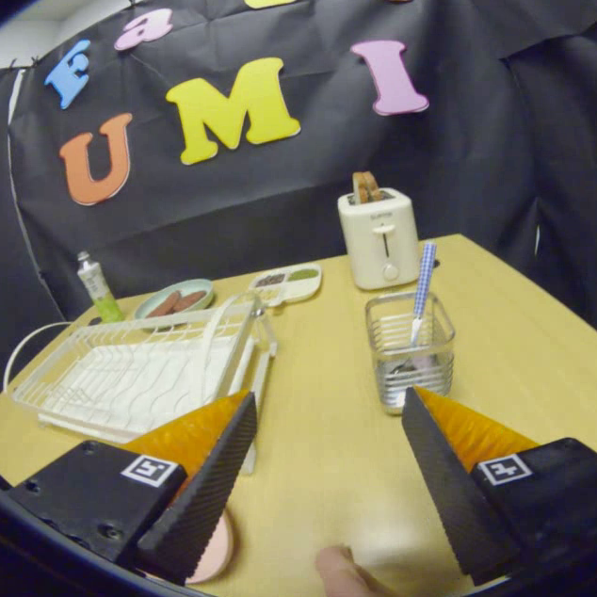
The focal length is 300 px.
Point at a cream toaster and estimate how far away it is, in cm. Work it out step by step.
Position in the image: (376, 220)
Edges: (346, 244), (416, 231)
Size in pixels = sqrt((416 - 346)^2 + (244 - 231)^2) = 71 px
Real size: about 12.1 cm
Distance from the camera = focal length * real size / size in pixels = 300 * 12.1 / 71 = 51.1 cm
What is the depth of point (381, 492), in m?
0.183
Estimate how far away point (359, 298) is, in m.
0.545
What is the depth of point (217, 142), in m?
0.716
